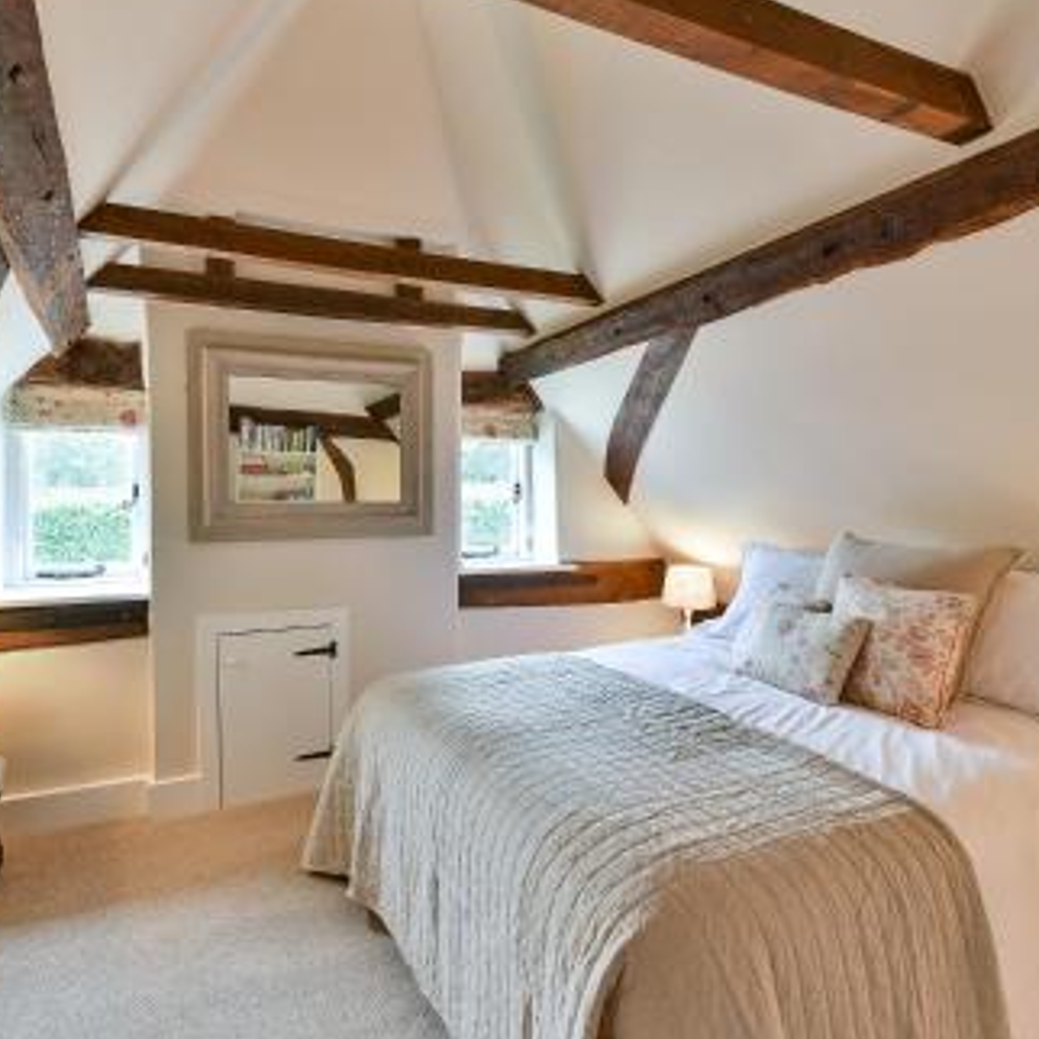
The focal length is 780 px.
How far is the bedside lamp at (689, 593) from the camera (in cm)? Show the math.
Opposite edges: (687, 562), (687, 631)
Real size ≈ 35.6 cm
Size in pixels = 631 - 562 = 69 px
Distance from the camera = focal length * real size / size in pixels = 780 * 35.6 / 69 = 402.4 cm
